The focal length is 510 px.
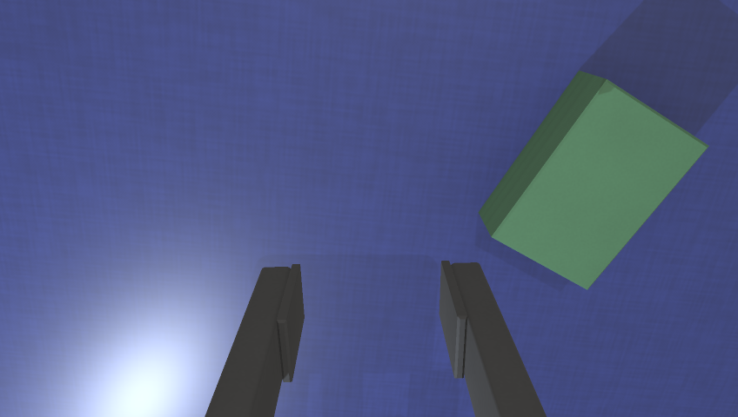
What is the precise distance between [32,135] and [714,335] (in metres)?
0.266

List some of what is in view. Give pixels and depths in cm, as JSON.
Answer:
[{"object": "block", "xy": [588, 179], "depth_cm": 15.6}]

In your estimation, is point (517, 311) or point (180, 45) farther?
point (517, 311)

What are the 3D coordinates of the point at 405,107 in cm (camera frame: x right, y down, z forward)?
(1.2, -3.4, 17.1)

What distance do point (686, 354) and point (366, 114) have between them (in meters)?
0.163

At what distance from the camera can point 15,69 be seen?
0.166m

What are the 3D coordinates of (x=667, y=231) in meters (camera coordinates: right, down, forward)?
(0.109, 0.008, 0.187)

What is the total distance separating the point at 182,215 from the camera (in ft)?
0.608

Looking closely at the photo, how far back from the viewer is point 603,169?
0.155m

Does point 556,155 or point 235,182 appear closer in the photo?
point 556,155

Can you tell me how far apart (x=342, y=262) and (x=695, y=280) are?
0.135 meters

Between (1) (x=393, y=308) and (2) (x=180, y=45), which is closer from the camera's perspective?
(2) (x=180, y=45)

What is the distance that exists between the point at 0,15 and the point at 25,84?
0.071ft

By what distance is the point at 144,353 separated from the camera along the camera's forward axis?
208 millimetres

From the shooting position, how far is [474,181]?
0.180m

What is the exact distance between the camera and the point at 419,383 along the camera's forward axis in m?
0.213

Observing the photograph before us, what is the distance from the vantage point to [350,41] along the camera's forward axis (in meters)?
0.163

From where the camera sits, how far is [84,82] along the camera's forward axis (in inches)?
6.61
